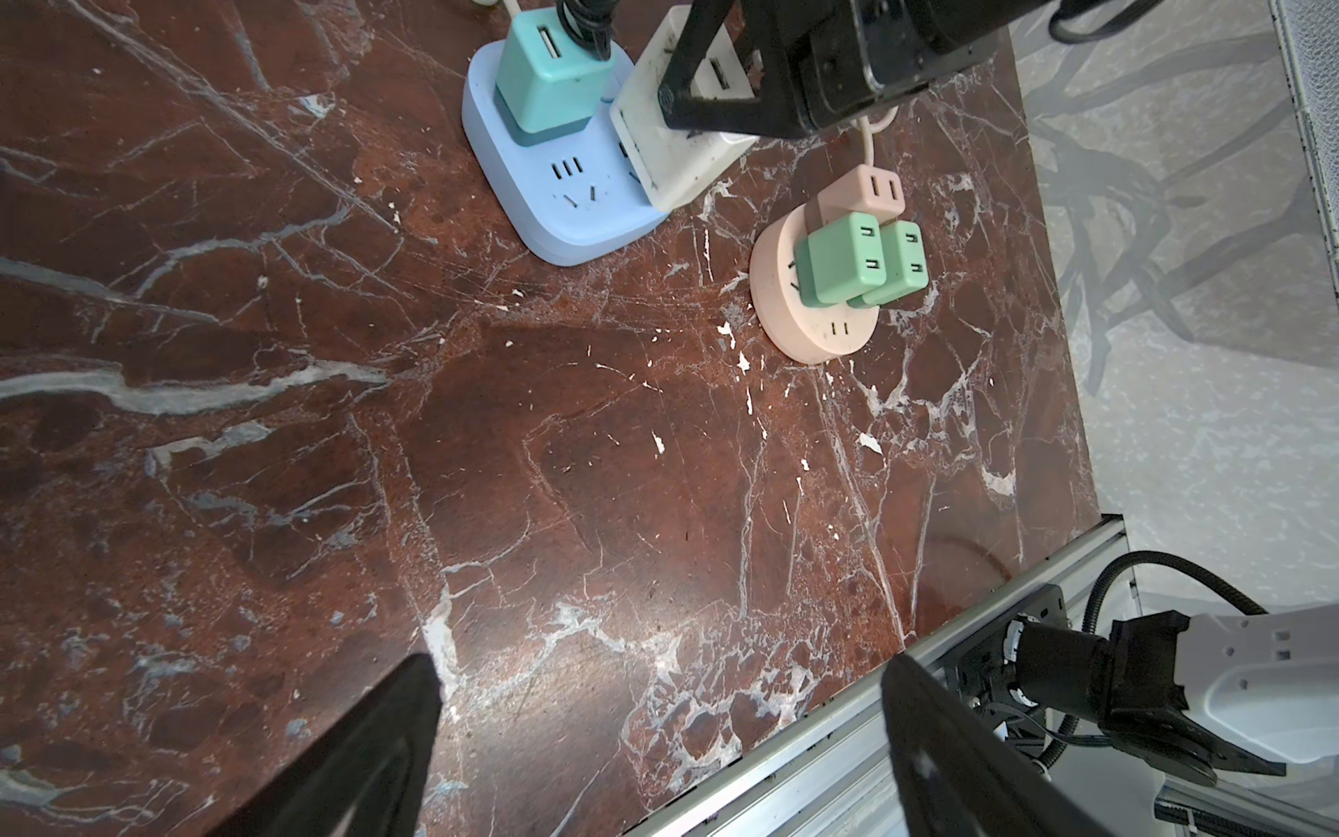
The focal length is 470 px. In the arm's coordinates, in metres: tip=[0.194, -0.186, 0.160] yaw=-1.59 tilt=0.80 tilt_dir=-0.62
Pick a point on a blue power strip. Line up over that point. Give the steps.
Blue power strip: pixel (565, 184)
Spot straight below the gripper: (499, 580)
Offset right in the picture: about 0.014 m
Offset up in the picture: about 0.175 m
Picture right, in the arm's axes = (cos(yaw), sin(yaw)) = (cos(-1.59), sin(-1.59)) = (-0.019, -1.000)
Picture up, in the arm's axes = (-sin(yaw), cos(yaw)) = (1.000, -0.019)
Move = offset right * picture right + offset up * picture up = 0.014 * (-0.019, -1.000) + 0.175 * (1.000, -0.019) = (0.175, -0.017) m
Goal = tip + move = (0.194, -0.186) + (0.175, -0.017) = (0.369, -0.203) m
Length of the move = sqrt(0.175^2 + (-0.017)^2) = 0.176 m
Lined up to begin with (within 0.02 m)? 0.176 >= 0.02, so no
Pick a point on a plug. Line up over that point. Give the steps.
Plug: pixel (551, 77)
Spot straight below the gripper: (499, 580)
Offset right in the picture: about -0.006 m (measured parallel to the ground, though from here the point appears right of the landing spot)
Offset up in the picture: about 0.193 m
Picture right, in the arm's axes = (cos(yaw), sin(yaw)) = (cos(-1.59), sin(-1.59)) = (-0.019, -1.000)
Picture up, in the arm's axes = (-sin(yaw), cos(yaw)) = (1.000, -0.019)
Move = offset right * picture right + offset up * picture up = -0.006 * (-0.019, -1.000) + 0.193 * (1.000, -0.019) = (0.193, 0.002) m
Goal = tip + move = (0.194, -0.186) + (0.193, 0.002) = (0.387, -0.184) m
Length of the move = sqrt(0.193^2 + 0.002^2) = 0.193 m
Lined up to begin with (within 0.02 m)? 0.193 >= 0.02, so no
